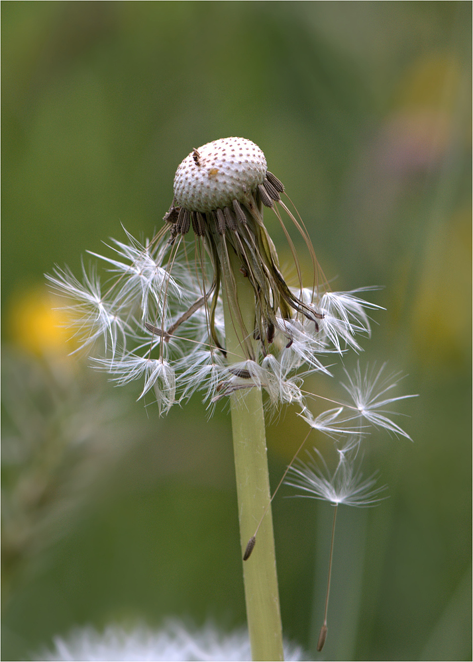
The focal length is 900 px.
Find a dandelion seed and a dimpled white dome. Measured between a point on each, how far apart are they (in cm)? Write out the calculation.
Dandelion seed: pixel (333, 494), depth ~ 9.4 cm
Dimpled white dome: pixel (219, 175), depth ~ 7.7 cm
Offset in the image plane ~ 3.3 cm
Depth offset = 9.4 - 7.7 = 1.7 cm
Total distance = sqrt(offset in the image plane**2 + depth offset**2) = sqrt(3.3**2 + 1.7**2) = 3.7 cm
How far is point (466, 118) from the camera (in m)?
0.14
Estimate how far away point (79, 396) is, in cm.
13.3
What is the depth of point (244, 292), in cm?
8.1
